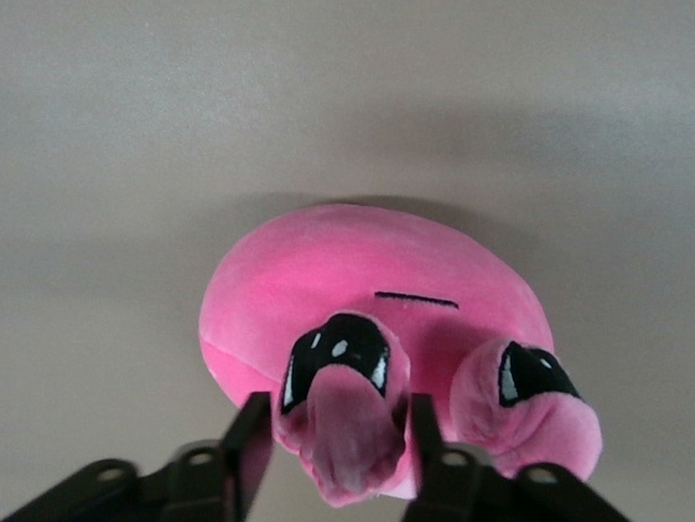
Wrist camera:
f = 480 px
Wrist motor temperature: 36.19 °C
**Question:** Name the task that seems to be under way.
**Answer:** Grasping a soft toy

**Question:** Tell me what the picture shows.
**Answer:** A pink stuffed toy with black and white eyes rests against a plain grey surface, with two black gripper fingers at the bottom of the view.

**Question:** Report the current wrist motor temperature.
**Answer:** The wrist motor temperature is 36.19 °C.

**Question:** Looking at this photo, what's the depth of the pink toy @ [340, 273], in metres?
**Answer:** 0.201 metres

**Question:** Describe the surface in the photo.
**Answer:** A plain, smooth grey surface

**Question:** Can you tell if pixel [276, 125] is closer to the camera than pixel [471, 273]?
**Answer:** no

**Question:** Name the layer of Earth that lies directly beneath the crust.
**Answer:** The mantle

